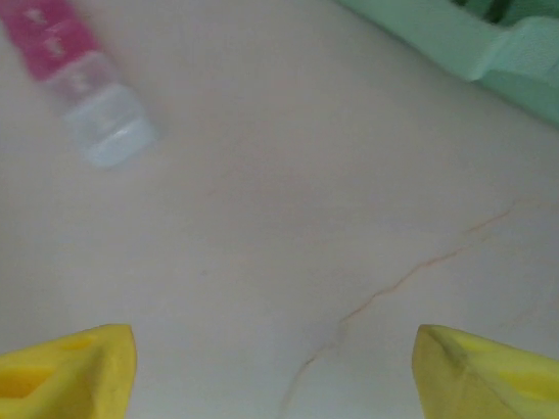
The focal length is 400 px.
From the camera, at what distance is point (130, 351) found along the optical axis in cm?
9.3

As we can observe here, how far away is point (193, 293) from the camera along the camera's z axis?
194mm

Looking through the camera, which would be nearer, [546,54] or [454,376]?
[454,376]

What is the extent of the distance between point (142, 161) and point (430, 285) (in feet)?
0.529

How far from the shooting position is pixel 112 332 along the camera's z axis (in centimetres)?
8.5

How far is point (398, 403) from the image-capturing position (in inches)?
6.85

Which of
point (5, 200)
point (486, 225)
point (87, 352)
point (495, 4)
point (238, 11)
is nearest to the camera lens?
point (87, 352)

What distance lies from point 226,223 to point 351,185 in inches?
2.62

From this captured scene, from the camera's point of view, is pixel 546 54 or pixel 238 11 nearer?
pixel 546 54

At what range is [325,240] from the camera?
0.651ft

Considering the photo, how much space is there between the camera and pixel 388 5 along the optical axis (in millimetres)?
215

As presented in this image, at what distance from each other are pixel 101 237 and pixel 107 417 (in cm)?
14.1

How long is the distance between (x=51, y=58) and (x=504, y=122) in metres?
0.250

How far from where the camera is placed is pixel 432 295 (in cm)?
18.7

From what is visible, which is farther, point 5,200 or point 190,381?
point 5,200

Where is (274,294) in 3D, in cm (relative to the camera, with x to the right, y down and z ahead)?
(-0.3, 4.1, 19.2)

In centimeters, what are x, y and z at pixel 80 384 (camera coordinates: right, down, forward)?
(-3.5, 3.1, 7.0)

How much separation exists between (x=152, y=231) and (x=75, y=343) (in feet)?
0.422

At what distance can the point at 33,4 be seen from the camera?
235 mm

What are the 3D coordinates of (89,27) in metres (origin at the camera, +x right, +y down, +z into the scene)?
(-0.123, -0.118, 0.253)

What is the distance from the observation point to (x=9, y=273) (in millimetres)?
204

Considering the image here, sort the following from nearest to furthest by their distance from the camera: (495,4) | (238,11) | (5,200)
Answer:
(495,4), (5,200), (238,11)

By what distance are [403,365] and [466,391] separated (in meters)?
0.114
